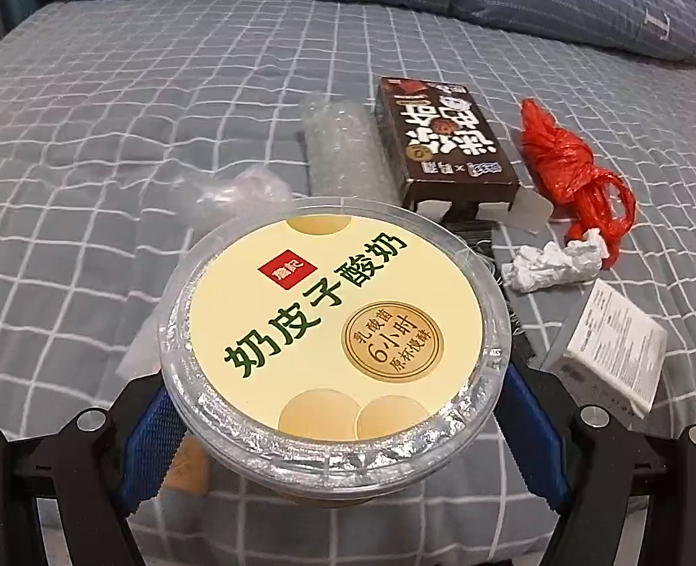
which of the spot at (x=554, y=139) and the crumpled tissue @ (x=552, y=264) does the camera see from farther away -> spot at (x=554, y=139)
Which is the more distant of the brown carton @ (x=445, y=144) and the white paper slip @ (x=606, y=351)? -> brown carton
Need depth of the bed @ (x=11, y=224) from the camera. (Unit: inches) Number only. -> 10.0
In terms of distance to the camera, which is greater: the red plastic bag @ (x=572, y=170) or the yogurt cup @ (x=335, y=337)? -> red plastic bag
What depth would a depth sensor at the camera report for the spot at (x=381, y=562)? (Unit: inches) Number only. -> 7.5
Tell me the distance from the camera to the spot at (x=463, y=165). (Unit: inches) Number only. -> 11.5
